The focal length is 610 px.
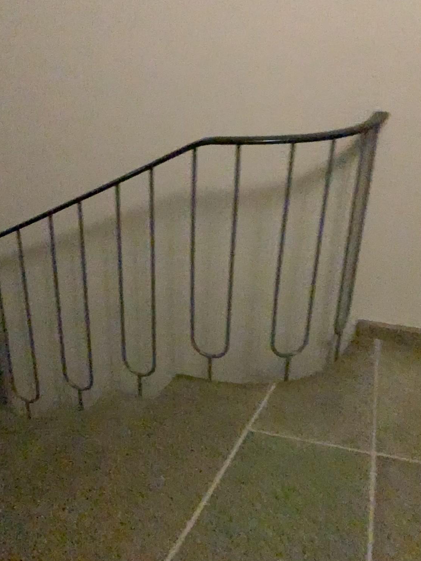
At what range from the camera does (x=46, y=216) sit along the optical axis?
2471 mm

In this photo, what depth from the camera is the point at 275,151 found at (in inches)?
90.9

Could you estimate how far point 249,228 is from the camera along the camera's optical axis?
243cm

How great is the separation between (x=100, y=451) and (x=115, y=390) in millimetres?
672

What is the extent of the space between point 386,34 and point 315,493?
149 centimetres

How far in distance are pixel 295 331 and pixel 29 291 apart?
1.30 metres

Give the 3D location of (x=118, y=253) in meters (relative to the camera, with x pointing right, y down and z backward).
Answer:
(-0.36, -0.10, -2.39)

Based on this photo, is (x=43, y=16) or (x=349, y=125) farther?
(x=43, y=16)

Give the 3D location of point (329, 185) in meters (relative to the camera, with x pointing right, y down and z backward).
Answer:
(0.45, -0.36, -2.29)

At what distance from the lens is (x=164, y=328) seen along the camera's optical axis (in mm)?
2585

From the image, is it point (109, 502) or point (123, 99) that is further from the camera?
point (123, 99)

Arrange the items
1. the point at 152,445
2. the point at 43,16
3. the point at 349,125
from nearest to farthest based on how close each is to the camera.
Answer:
the point at 152,445
the point at 349,125
the point at 43,16

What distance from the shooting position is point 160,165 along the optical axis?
2.35 metres

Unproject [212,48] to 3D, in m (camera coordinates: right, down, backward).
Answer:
(0.01, -0.84, -2.18)

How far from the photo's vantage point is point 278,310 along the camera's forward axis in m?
2.40

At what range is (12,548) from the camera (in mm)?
1724

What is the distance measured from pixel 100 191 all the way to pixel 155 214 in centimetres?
23

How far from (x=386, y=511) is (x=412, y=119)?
1.29m

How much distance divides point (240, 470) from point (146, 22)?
159cm

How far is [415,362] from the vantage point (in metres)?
2.38

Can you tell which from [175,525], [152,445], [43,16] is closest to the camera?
[175,525]

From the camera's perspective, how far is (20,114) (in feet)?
8.32
